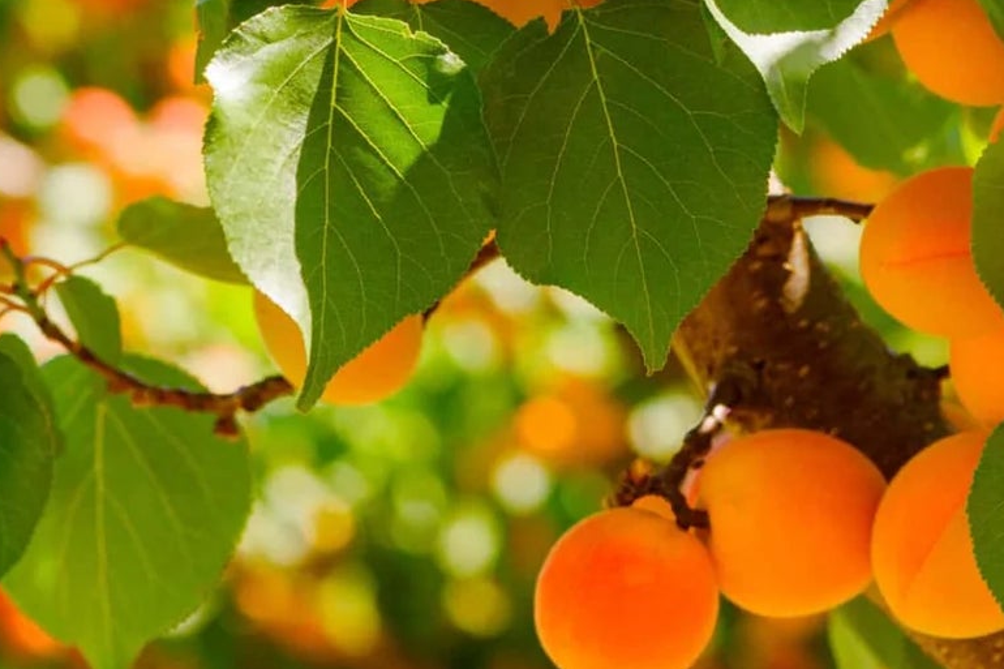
Query: How far is the surface at column 115, row 604 from where the picture was taken in centimeters? Reply in plain English.
Result: The surface at column 115, row 604 sits about 87.9 cm away.
Query: distance camera the green leaf at column 344, row 175
Answer in centimeters. Reply in plain English.
Result: It's about 65.2 cm away.
Query: Verify: the surface at column 370, row 245 has smaller depth from the camera than the surface at column 901, row 406.
Result: Yes
Query: Is distance camera to the surface at column 669, row 519 smaller than 100 cm?
Result: Yes
